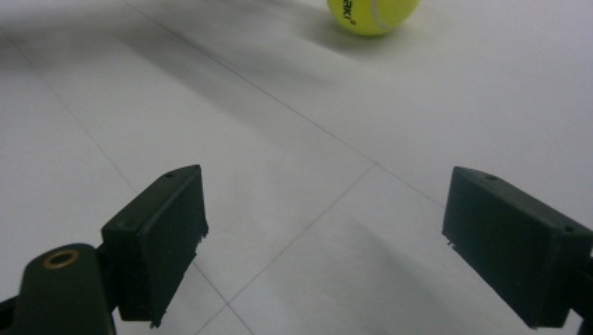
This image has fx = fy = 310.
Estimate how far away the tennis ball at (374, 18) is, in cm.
20.4
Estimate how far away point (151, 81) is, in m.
0.199
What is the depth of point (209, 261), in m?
0.124
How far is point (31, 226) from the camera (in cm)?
13.6
